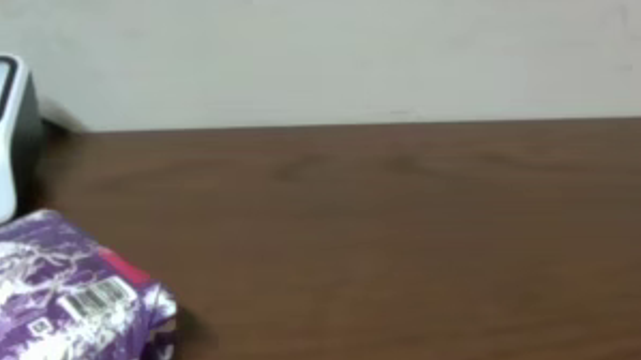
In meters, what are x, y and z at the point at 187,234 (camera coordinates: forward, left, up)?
(0.456, 0.089, -0.037)

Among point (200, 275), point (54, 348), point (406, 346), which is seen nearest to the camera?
point (54, 348)

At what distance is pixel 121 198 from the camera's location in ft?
1.640

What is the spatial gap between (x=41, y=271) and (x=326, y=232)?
201 mm

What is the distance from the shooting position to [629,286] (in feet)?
1.326

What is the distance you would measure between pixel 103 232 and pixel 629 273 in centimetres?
33.0

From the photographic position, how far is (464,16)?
583mm

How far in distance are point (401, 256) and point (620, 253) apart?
134 millimetres

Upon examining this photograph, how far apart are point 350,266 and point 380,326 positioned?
0.059m

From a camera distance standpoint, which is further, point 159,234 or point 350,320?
point 159,234

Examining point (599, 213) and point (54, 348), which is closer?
point (54, 348)

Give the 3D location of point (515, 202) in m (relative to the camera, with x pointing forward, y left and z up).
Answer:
(0.494, -0.135, -0.017)

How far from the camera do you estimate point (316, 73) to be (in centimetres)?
59.8

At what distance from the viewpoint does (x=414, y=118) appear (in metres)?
0.621

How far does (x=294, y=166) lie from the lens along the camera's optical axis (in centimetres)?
54.5

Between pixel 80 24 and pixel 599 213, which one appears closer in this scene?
pixel 599 213

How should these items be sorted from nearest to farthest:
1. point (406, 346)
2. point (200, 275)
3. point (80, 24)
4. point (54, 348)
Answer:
1. point (54, 348)
2. point (406, 346)
3. point (200, 275)
4. point (80, 24)

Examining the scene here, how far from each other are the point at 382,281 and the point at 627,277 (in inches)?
5.59

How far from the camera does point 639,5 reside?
0.589 meters

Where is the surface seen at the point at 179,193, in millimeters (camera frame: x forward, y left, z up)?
(506, 104, -11)

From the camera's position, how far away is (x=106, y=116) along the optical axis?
0.603 meters

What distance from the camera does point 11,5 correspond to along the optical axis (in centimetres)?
55.7

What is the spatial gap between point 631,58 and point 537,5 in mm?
99
